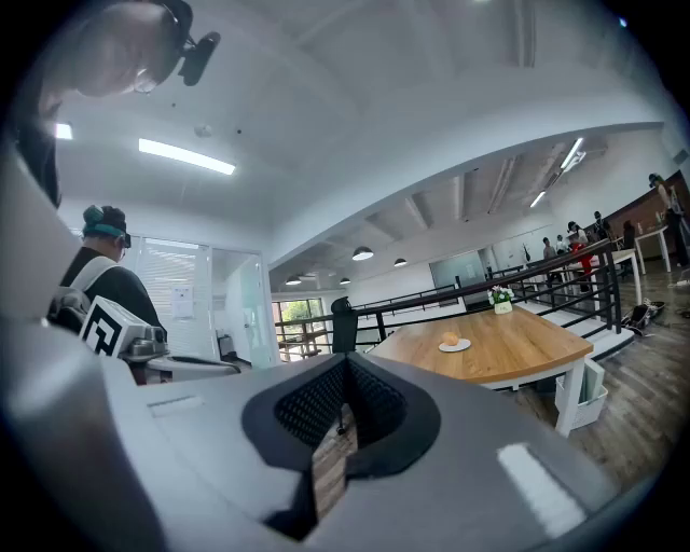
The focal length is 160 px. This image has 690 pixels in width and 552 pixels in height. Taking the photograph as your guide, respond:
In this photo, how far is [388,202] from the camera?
180.0cm

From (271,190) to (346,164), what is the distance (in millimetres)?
1637

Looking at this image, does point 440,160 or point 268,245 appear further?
point 268,245

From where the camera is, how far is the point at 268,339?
261.2cm

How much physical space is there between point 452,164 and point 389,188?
0.711 m

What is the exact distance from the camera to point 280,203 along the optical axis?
3098 millimetres

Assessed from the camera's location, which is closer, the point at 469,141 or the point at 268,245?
the point at 469,141

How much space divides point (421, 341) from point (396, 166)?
5.980 ft

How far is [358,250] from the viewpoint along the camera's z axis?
378.8cm

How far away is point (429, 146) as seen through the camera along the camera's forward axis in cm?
141.4

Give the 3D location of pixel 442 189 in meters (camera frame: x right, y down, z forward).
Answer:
(2.632, -2.331, 3.819)

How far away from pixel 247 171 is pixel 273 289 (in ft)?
14.558

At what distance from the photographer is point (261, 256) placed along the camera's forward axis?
297.3cm

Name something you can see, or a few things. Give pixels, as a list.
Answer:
- little flower pot (500, 301)

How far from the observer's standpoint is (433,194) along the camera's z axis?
13.367ft

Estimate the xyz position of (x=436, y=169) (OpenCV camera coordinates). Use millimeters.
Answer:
(906, -1060, 1372)

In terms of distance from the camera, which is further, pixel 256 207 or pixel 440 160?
pixel 256 207

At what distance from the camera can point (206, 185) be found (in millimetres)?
2165
